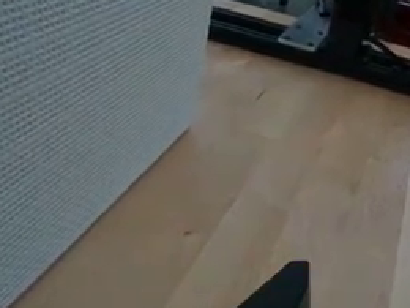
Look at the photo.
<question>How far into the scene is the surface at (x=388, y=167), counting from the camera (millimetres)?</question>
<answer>Approximately 455 millimetres</answer>
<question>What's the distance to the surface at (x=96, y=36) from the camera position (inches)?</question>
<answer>Approximately 12.1 inches</answer>
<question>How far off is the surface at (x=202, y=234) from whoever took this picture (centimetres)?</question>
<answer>Approximately 36.5 centimetres</answer>
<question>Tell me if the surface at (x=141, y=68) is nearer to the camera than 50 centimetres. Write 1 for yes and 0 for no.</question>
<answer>1</answer>
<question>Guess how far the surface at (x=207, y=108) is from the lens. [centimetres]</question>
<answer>Approximately 52.6 centimetres</answer>
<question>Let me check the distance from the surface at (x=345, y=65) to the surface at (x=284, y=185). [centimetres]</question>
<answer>Approximately 26.9 centimetres</answer>
